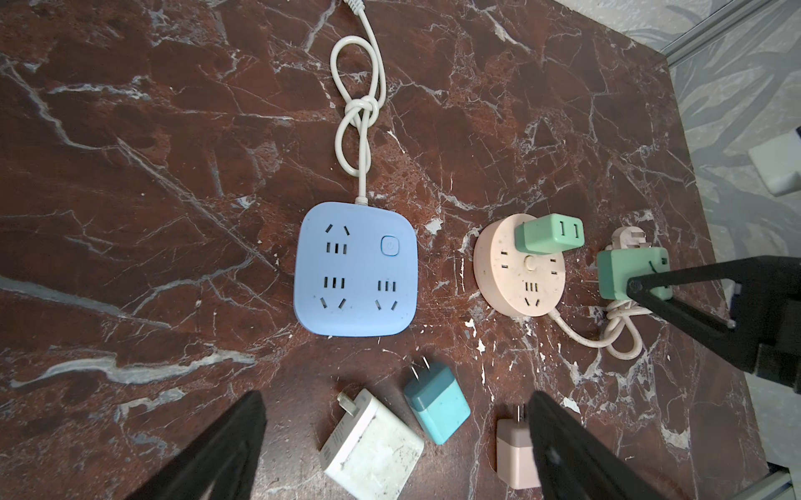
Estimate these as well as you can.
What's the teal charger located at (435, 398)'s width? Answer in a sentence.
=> Width-wise, the teal charger located at (435, 398) comes in at 1.7 inches.
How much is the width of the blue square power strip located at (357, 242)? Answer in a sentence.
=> The real-world width of the blue square power strip located at (357, 242) is close to 3.8 inches.
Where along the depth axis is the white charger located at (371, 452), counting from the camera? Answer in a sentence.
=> From the lens, the white charger located at (371, 452) is about 7.9 inches away.
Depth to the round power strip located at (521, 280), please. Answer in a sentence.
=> The photo places the round power strip located at (521, 280) at a depth of 11.1 inches.
